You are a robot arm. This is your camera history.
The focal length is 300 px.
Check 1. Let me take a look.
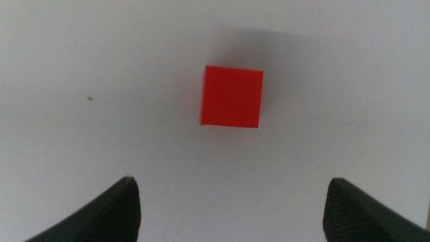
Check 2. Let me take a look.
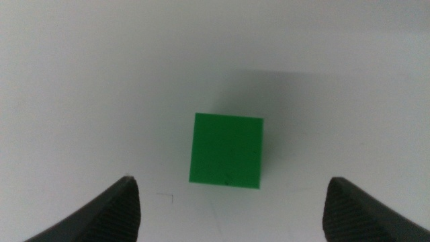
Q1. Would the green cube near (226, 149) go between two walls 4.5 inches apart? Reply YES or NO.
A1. YES

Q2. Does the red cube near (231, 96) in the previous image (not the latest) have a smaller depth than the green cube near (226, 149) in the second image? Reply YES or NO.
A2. NO

